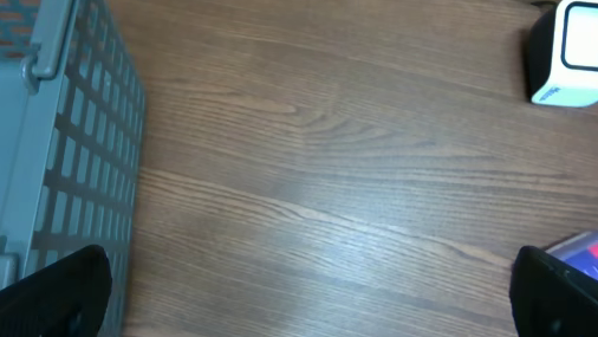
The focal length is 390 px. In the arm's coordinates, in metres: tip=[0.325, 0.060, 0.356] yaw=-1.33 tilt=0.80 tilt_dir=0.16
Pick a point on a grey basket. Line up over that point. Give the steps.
Grey basket: at (36, 95)
Spot straight below the gripper: (275, 266)
Error right in the image ≈ -0.138 m
Error up in the image ≈ 0.087 m
Image right, in the arm's axes = (cos(yaw), sin(yaw)) = (cos(-1.33), sin(-1.33)) = (0.238, -0.971)
Image up, in the arm's axes = (-sin(yaw), cos(yaw)) = (0.971, 0.238)
Move = error right × image right + error up × image up = -0.138 × (0.238, -0.971) + 0.087 × (0.971, 0.238) = (0.052, 0.155) m
Goal = tip + move = (0.325, 0.060) + (0.052, 0.155) = (0.377, 0.215) m
Length of the move = √(0.052² + 0.155²) = 0.163 m
Lined up already (within 0.02 m)? 0.163 ≥ 0.02, so no
